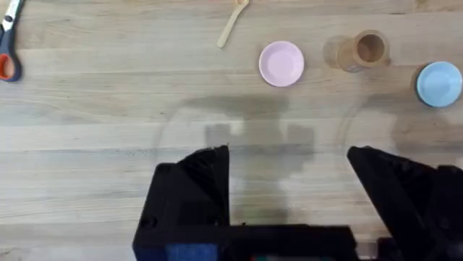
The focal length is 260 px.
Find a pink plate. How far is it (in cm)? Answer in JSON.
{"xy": [281, 63], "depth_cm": 46.6}
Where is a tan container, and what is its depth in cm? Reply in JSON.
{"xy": [365, 49], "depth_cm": 45.1}
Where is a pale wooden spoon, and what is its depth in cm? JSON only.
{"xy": [233, 21], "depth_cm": 46.7}
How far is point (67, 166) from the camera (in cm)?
48.8
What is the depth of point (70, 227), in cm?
49.7
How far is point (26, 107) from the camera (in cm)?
48.1
